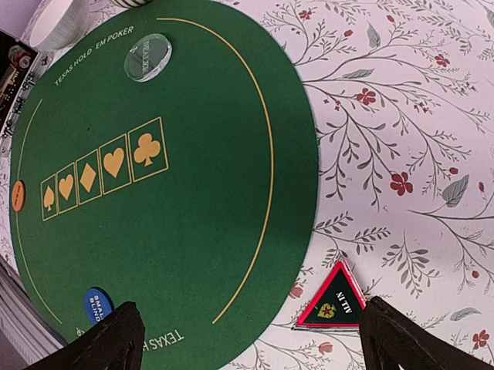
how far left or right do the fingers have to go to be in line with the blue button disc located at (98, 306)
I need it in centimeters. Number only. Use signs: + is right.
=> -16.4
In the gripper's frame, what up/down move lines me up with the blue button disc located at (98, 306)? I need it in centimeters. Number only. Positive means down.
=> 13.3
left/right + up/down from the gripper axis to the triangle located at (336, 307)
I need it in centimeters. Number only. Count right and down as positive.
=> (6.5, 7.1)
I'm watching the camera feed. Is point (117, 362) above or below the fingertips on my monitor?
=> below
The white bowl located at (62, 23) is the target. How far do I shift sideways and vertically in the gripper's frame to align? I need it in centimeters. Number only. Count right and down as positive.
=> (-26.1, -18.2)
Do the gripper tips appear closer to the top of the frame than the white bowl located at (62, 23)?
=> no
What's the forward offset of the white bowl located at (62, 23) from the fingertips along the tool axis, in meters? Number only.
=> 0.269
